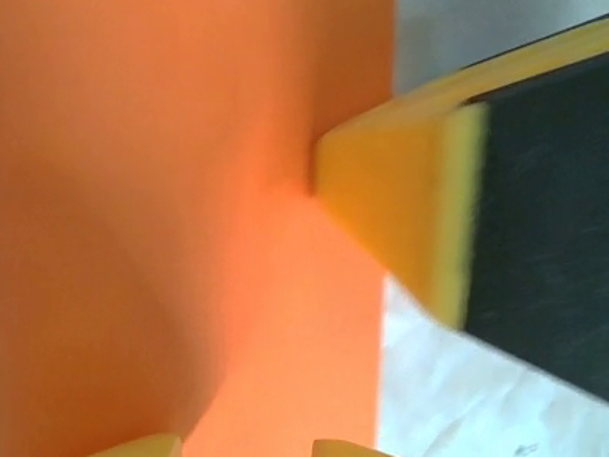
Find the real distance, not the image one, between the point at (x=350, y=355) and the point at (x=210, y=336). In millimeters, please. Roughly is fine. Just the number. 39
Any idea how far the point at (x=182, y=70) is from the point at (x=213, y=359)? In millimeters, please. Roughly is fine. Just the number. 53
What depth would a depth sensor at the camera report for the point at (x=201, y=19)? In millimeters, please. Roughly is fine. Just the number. 100
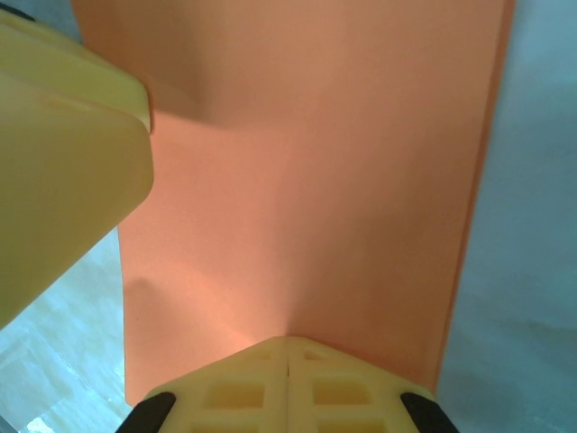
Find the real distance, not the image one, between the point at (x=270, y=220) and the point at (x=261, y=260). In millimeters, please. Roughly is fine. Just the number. 11
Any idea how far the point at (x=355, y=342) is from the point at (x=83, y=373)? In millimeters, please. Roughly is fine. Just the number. 144
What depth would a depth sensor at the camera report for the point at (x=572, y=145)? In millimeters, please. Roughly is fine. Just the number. 51
